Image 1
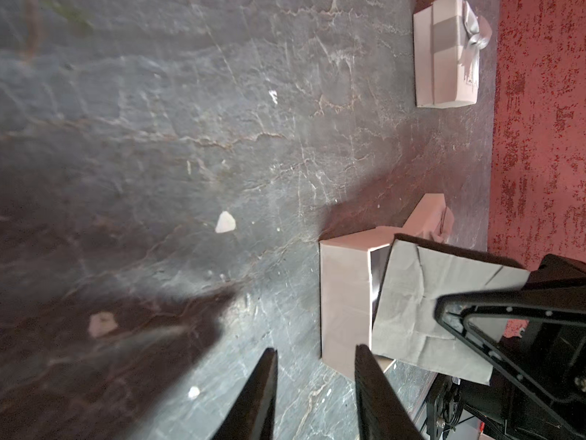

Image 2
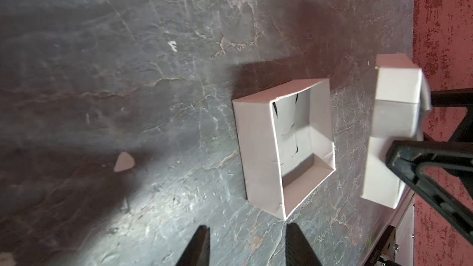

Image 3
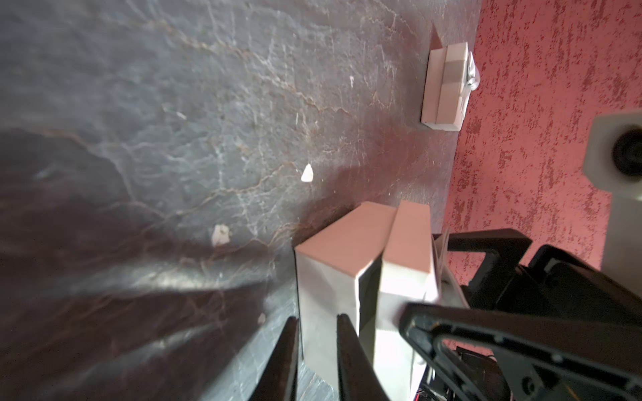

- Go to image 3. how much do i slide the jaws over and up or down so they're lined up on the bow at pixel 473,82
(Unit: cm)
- I'd say 17.4 cm to the right and 8.4 cm up.
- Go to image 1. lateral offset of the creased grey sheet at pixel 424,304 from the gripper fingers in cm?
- About 6.0 cm to the right, I think.
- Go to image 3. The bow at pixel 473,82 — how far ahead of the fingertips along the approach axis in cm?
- Approx. 21.9 cm.
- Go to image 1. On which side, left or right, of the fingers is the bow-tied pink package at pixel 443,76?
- That's right.
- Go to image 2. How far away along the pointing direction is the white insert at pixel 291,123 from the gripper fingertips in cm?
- 9.3 cm from the fingertips.
